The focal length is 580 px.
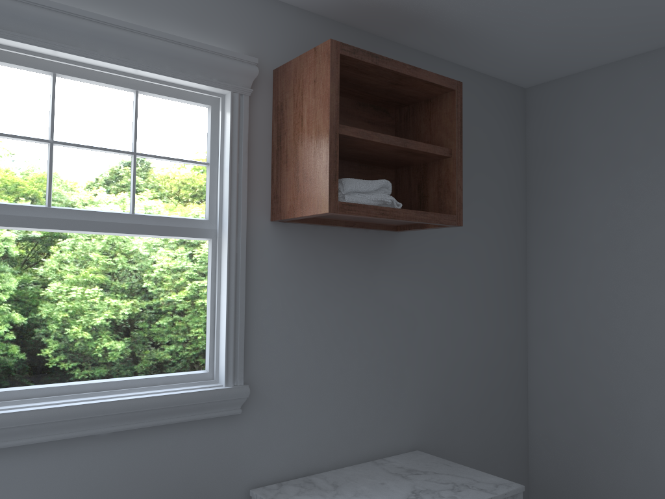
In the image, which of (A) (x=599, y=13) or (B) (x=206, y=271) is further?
(B) (x=206, y=271)

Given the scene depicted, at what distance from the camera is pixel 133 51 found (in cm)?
180

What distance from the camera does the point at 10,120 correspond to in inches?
520

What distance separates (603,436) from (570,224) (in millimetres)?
1019

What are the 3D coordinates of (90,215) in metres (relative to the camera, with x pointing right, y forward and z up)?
(-0.76, 1.80, 0.11)

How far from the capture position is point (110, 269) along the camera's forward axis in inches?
526

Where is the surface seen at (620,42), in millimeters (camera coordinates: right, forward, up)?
(1259, 2518, 904)

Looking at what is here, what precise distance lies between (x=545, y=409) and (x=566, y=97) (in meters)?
1.59

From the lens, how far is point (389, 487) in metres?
2.04

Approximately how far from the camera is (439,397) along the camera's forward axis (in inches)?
103

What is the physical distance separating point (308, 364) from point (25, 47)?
139 centimetres

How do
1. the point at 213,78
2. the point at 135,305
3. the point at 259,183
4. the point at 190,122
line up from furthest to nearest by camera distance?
the point at 190,122 > the point at 135,305 > the point at 259,183 > the point at 213,78

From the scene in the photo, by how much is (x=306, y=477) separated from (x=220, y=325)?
0.67 meters

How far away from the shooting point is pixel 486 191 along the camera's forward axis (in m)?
2.88

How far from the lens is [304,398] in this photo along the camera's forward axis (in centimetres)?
218

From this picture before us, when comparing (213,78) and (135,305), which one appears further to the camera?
(135,305)

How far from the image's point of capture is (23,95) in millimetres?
13459

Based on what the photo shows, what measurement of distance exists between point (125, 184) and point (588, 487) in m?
13.2

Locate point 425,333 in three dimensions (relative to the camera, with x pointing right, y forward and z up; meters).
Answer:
(0.42, 2.58, -0.38)

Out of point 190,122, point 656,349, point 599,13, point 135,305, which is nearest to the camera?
point 599,13

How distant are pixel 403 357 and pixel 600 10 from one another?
1.59 metres

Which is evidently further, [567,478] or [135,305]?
[135,305]

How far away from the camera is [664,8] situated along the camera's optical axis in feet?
7.22
